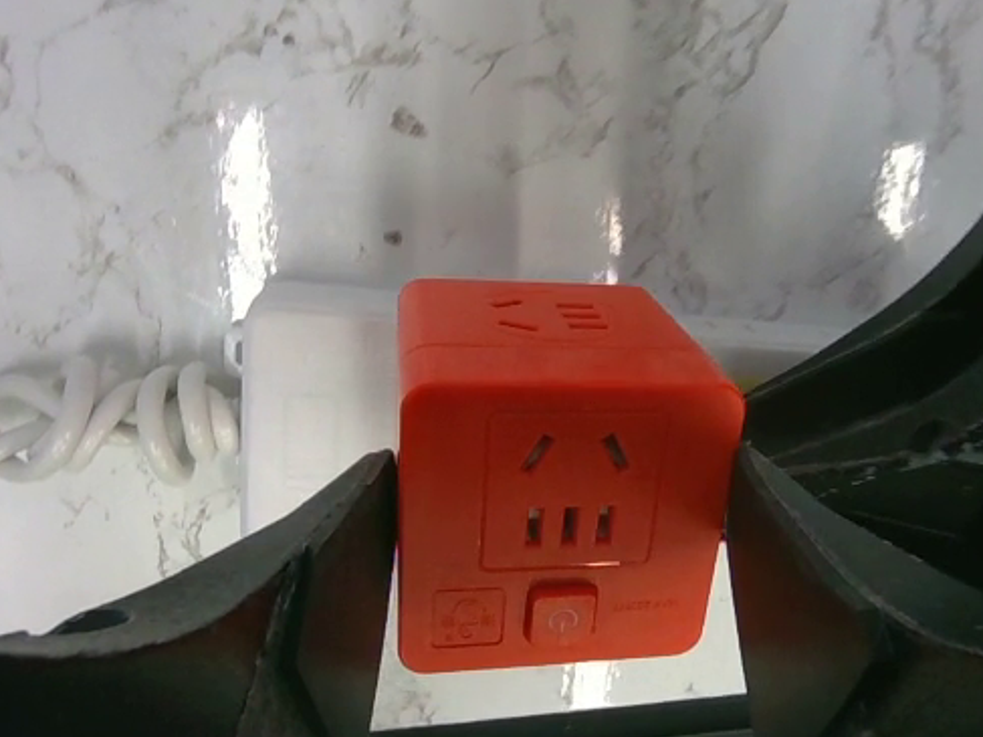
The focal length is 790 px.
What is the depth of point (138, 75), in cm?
21.2
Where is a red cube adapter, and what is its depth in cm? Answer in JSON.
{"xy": [572, 427], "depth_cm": 12.9}
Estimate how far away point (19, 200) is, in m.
0.215
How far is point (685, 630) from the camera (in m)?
0.151
